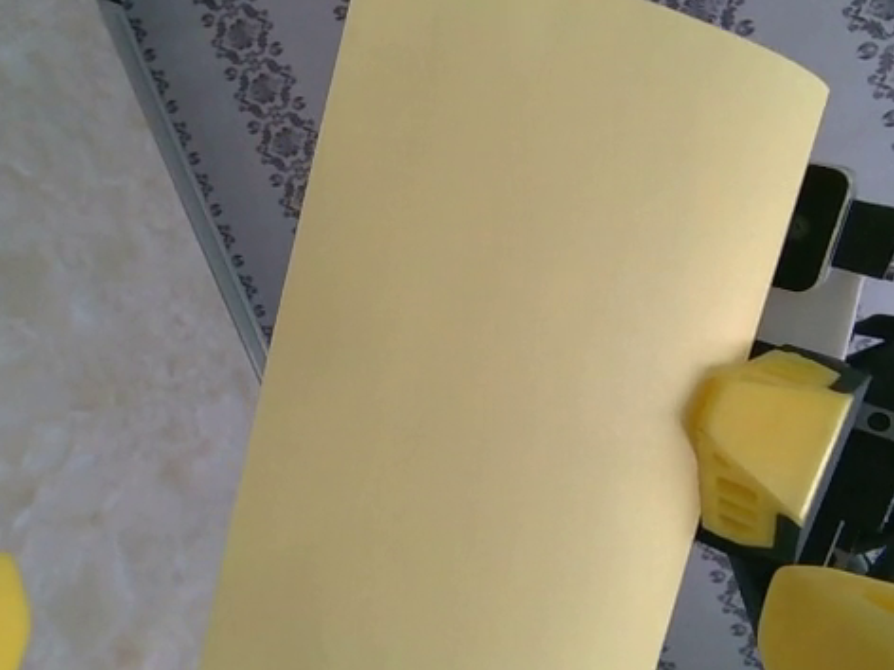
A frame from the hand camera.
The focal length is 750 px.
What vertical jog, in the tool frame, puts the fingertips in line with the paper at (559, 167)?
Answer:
39 mm up
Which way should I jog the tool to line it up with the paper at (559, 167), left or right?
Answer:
right
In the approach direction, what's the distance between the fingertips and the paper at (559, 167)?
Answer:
approx. 61 mm
